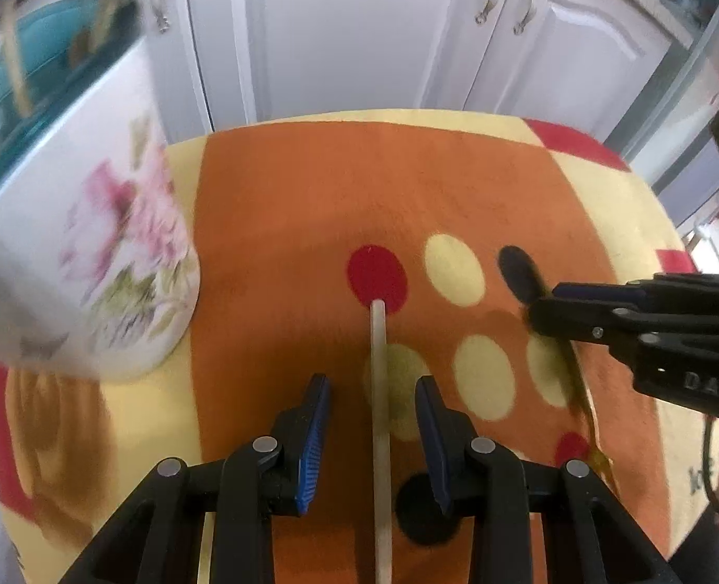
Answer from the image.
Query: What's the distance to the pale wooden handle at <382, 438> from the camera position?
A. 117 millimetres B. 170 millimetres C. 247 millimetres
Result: A.
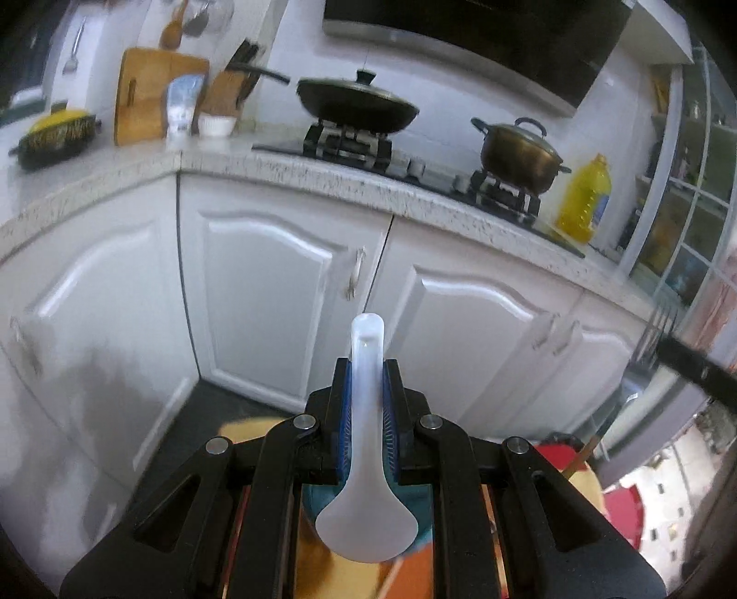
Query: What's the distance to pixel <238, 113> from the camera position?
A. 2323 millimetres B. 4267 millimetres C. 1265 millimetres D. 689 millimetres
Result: D.
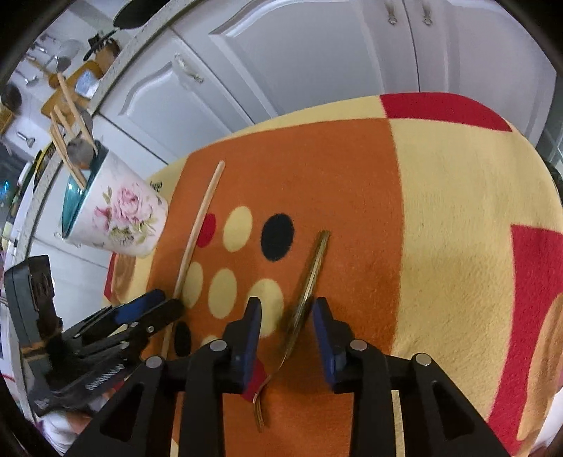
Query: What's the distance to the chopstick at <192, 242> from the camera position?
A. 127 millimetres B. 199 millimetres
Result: B.
